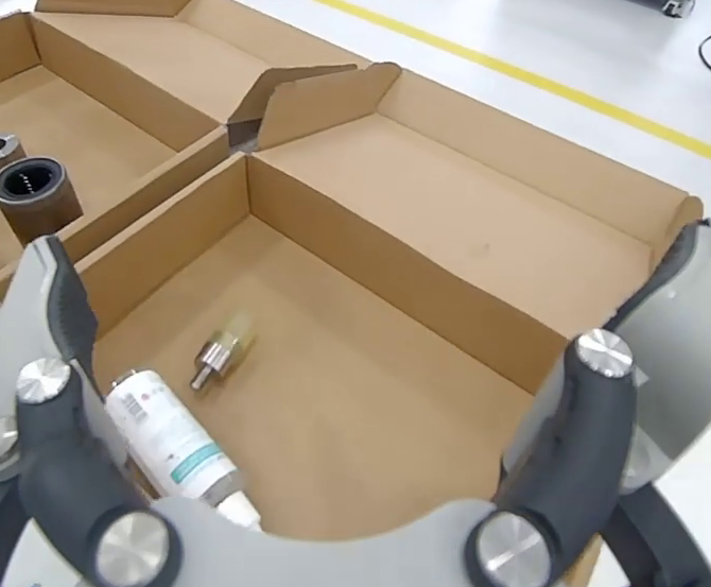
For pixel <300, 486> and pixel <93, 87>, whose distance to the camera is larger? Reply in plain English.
Comparing pixel <93, 87> and pixel <300, 486>, the more distant object is pixel <93, 87>.

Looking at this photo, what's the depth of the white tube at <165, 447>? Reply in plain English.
The white tube at <165, 447> lies at roughly 11.6 inches from the camera.

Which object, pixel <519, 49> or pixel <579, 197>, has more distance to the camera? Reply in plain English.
In terms of distance to the camera, between pixel <519, 49> and pixel <579, 197> the larger belongs to pixel <519, 49>.

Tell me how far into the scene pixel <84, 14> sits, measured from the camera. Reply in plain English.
The range from the camera to pixel <84, 14> is 21.0 inches.

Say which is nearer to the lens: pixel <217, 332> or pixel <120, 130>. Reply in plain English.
Out of pixel <217, 332> and pixel <120, 130>, closest to the camera is pixel <217, 332>.

